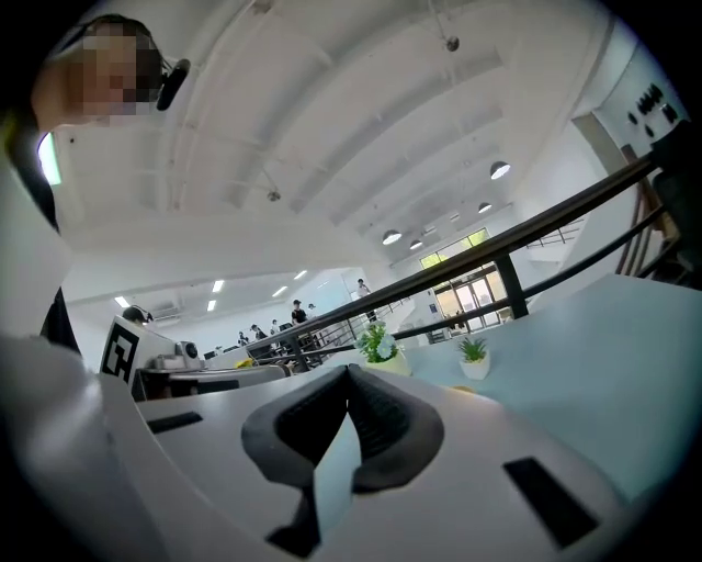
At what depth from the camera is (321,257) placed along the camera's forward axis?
4.088 meters

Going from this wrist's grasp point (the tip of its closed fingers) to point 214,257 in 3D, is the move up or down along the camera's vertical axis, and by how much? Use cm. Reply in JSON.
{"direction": "up", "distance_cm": 47.2}

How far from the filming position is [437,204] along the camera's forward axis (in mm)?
4829

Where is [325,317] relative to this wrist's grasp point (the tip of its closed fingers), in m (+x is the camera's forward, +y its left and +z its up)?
(0.866, 0.141, -0.153)

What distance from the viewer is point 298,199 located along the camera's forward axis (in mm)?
3487

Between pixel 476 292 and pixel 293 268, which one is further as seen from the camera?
pixel 476 292

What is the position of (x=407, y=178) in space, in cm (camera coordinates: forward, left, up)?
(390.2, -156.8, 286.6)

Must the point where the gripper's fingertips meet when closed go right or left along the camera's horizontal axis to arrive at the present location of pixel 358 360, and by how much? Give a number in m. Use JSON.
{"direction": "right", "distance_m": 0.046}

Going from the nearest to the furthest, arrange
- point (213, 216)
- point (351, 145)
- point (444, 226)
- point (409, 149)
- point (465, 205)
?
1. point (213, 216)
2. point (351, 145)
3. point (409, 149)
4. point (465, 205)
5. point (444, 226)

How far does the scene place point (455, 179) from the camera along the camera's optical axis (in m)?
3.933

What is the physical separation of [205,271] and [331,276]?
13.078 feet

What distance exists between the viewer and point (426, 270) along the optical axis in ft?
2.028

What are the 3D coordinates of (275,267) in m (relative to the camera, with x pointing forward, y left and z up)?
(3.010, 1.426, 0.316)

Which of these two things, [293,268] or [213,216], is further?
[293,268]

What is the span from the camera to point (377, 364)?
411 mm

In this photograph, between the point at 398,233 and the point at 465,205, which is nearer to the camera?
the point at 398,233

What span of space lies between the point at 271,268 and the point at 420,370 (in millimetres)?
3077

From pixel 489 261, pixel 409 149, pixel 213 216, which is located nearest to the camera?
pixel 489 261

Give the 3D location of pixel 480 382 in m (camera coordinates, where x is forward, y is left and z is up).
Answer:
(0.250, -0.264, -0.199)

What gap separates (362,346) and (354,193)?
14.574 ft

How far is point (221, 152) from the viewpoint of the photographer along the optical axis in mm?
1610

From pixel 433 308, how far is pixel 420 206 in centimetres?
401.9

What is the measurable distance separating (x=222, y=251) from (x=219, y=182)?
1177 millimetres

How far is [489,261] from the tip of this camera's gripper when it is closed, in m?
0.646

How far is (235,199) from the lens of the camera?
257.4 centimetres

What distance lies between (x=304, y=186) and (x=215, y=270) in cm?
245.3

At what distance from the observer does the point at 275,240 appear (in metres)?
3.206
